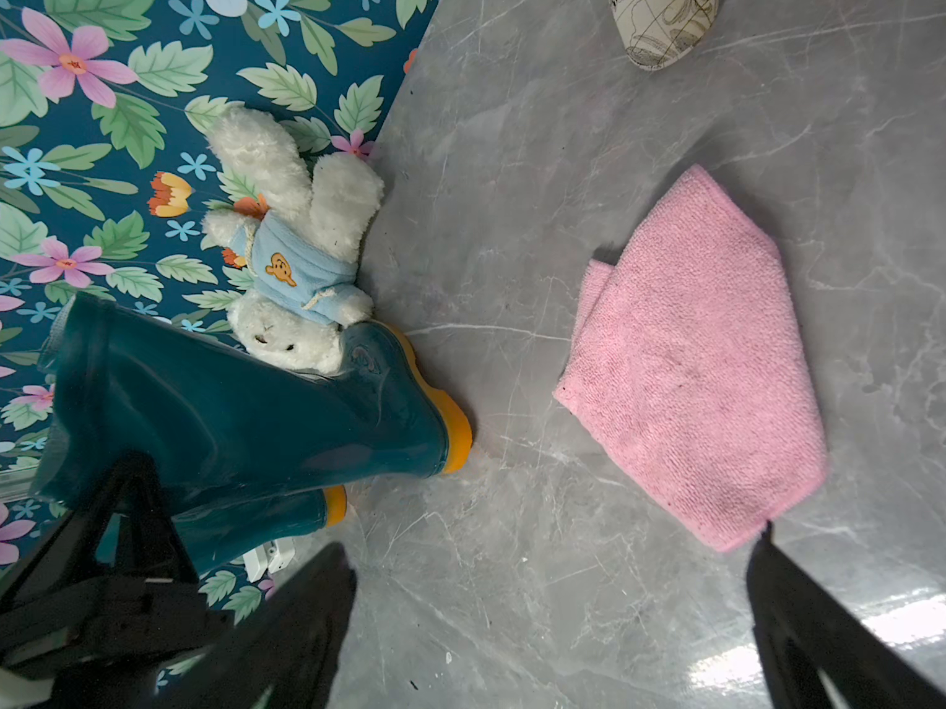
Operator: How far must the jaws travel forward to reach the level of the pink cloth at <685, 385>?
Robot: About 14.8 cm.
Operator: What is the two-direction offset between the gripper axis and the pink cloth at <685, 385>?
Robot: 8.9 cm right / 5.3 cm down.
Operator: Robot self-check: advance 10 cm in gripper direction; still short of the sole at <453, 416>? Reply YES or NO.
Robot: YES.
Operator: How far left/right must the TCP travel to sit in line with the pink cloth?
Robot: 8.9 cm right.
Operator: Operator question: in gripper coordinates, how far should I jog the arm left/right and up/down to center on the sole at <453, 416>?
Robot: 7.9 cm left / 15.9 cm down.
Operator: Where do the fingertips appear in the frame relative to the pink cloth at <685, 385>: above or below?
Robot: Below.
